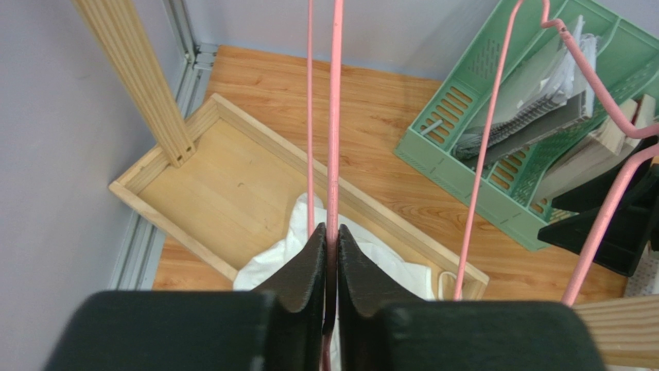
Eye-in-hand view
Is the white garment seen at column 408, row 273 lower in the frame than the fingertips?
Yes.
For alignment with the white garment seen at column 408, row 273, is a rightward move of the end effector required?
Yes.
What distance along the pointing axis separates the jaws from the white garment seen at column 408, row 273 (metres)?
0.166 metres.
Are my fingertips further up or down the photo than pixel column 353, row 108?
Down.
